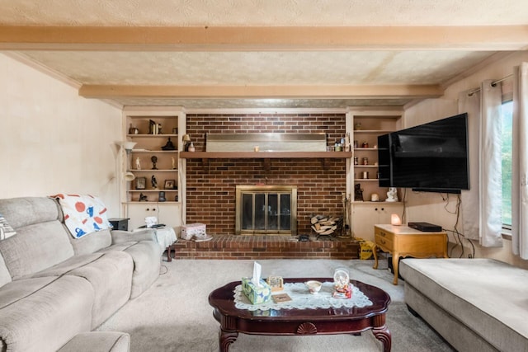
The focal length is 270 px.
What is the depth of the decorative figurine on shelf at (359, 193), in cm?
432.8
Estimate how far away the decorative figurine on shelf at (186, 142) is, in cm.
426.6
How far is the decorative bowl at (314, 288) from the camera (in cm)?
185.3
